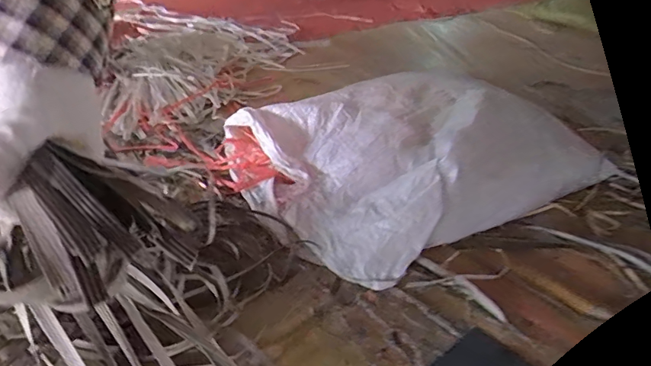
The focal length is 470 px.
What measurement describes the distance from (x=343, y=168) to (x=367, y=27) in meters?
1.488

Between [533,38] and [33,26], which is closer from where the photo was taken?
[33,26]

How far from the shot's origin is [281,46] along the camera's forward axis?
191.7cm

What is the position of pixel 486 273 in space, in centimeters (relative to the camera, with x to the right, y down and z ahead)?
(32.7, 18.3, 95.0)

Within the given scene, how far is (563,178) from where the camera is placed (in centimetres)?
100.9

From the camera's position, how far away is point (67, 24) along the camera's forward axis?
257 millimetres

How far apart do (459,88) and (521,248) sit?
477 millimetres

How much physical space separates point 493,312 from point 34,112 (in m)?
0.815

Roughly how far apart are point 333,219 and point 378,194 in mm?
109

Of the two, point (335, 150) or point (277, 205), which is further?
point (335, 150)

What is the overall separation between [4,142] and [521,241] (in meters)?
1.036

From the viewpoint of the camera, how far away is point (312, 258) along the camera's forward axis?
916mm

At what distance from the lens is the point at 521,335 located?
0.825 metres

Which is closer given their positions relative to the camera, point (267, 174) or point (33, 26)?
point (33, 26)

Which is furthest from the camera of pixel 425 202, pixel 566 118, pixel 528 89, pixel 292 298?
pixel 528 89

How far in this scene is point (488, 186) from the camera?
3.390 feet

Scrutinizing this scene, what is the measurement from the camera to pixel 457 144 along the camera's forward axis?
1.033 meters

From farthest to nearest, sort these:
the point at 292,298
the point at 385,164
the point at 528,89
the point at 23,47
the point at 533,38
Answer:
1. the point at 533,38
2. the point at 528,89
3. the point at 385,164
4. the point at 292,298
5. the point at 23,47

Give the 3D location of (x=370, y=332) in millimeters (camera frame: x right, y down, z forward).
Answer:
(77, 255, 797)

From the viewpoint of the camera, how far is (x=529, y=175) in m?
1.023

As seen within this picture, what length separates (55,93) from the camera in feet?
0.825

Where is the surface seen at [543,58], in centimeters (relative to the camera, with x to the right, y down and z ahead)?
(101.8, -58.3, 218.9)

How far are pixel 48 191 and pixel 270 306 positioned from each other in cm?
63.0
